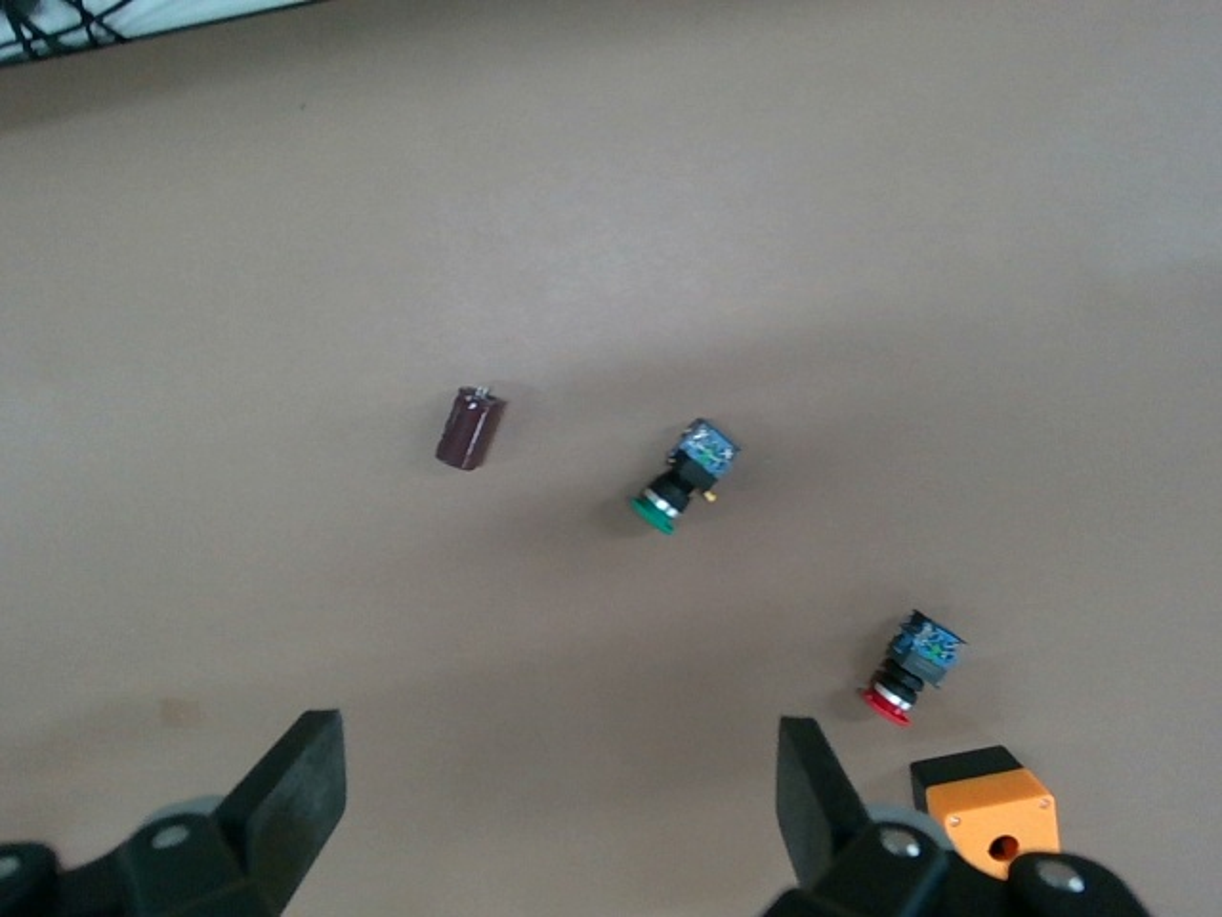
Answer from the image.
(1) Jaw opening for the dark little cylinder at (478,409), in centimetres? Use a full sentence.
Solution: The breadth of the dark little cylinder at (478,409) is about 3.3 cm.
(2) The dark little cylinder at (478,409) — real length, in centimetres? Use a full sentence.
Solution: The physical length of the dark little cylinder at (478,409) comes to roughly 5.7 cm.
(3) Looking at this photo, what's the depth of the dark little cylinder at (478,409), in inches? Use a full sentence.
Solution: The dark little cylinder at (478,409) appears at a camera distance of 19.5 in.
